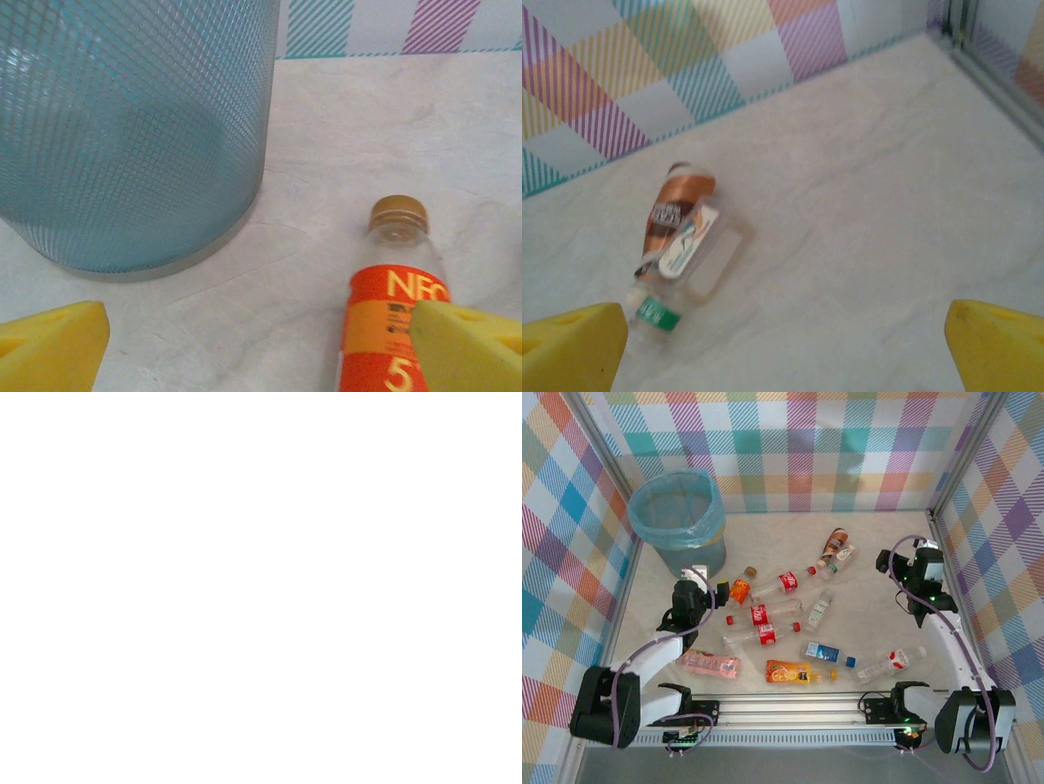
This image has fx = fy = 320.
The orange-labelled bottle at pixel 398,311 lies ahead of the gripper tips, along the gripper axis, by 5.0 centimeters.
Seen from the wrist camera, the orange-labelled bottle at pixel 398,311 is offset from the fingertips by 7.0 centimeters right.
